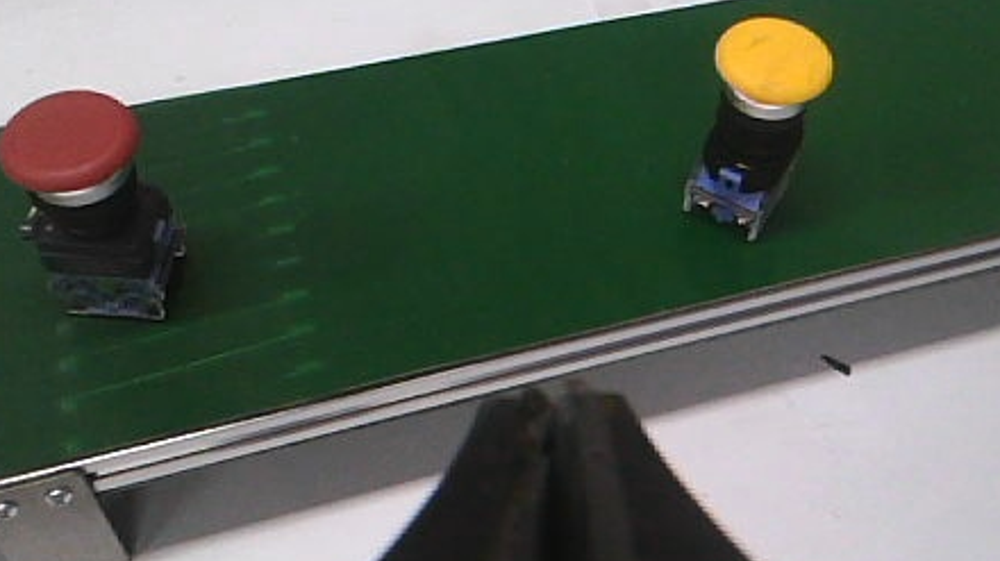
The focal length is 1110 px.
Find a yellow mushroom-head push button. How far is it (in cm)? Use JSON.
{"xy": [773, 64], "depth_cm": 35.1}
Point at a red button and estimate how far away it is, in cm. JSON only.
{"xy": [78, 137], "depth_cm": 31.9}
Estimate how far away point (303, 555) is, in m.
0.39
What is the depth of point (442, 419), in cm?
43.0
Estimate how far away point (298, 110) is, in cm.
43.3
